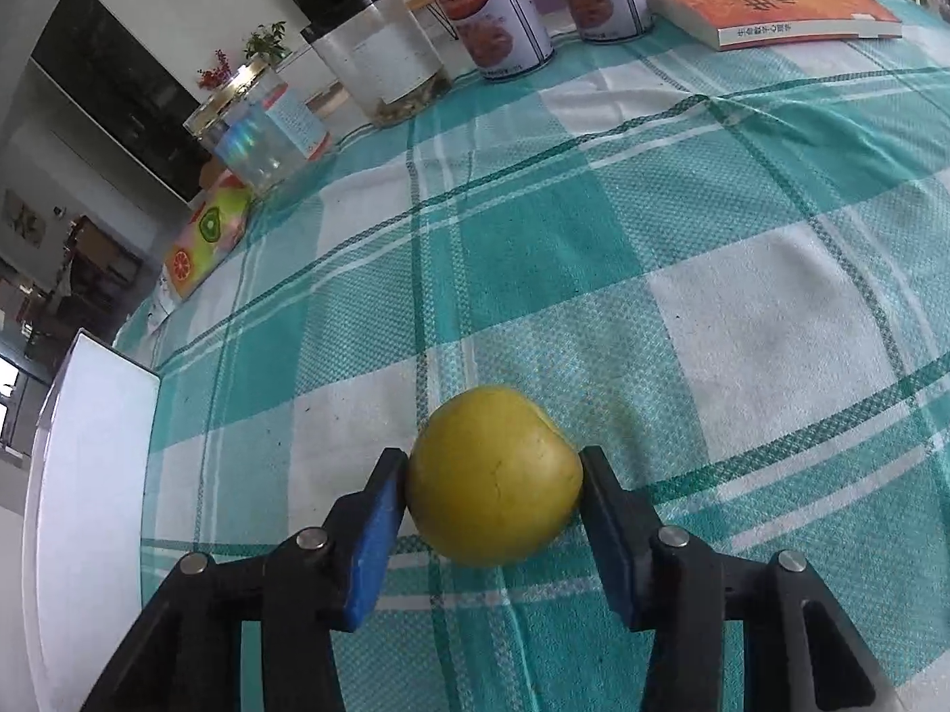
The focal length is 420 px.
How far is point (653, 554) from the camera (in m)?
0.072
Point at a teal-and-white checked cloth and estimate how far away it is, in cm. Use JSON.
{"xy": [752, 272], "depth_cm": 12.8}
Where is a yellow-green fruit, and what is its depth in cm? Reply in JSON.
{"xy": [492, 489], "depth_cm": 9.4}
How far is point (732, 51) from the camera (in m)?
0.184
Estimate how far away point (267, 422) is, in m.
0.204
